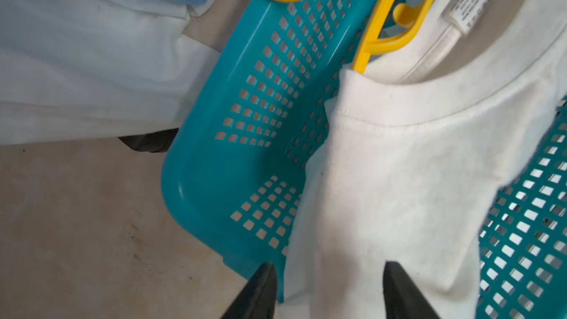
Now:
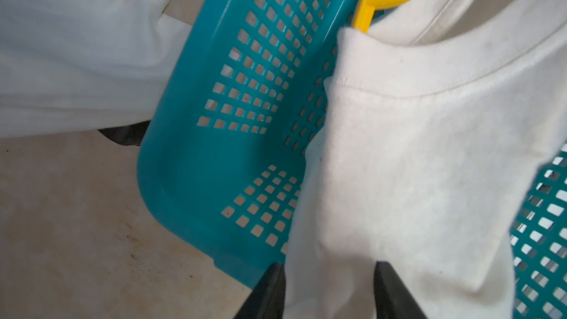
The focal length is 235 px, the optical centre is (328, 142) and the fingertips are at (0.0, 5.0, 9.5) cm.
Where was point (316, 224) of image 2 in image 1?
[315, 229]
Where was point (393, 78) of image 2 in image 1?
[383, 110]
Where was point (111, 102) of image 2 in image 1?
[136, 113]
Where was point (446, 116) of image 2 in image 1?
[426, 143]
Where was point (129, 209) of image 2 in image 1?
[136, 211]
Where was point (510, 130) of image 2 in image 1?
[476, 158]
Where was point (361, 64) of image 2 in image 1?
[357, 99]
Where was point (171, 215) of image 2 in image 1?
[188, 216]
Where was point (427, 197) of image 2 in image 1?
[409, 209]
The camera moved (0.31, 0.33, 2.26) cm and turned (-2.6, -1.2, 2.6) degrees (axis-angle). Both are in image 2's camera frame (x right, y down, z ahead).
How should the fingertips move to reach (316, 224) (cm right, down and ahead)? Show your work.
Match in image 1: (315, 229)
Lens distortion: small
Corrected for the turn = (315, 229) rotated by (2.6, 1.2, -2.6) degrees = (324, 217)
Shift in x = 324 - 316 = 8 px, too small to triangulate
Depth ≈ 9.5 cm
Right of the camera ≈ -0.5 cm
Down from the camera ≈ 3.1 cm
Offset = (right, down, depth) - fingertips = (-0.5, 3.1, 9.5) - (0.0, 5.0, 9.5) = (-0.5, -1.9, 0.0) cm
If I closed now, would that point be between the fingertips? maybe
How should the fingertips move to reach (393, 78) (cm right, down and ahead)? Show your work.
Match in image 1: (383, 110)
Lens distortion: small, but non-square pixels can throw off triangulation
Depth ≈ 10.4 cm
Right of the camera ≈ 2.9 cm
Down from the camera ≈ -2.6 cm
Offset = (right, down, depth) - fingertips = (2.9, -2.6, 10.4) - (0.0, 5.0, 9.5) = (2.9, -7.6, 0.9) cm
If I closed now, would that point be between the fingertips? no
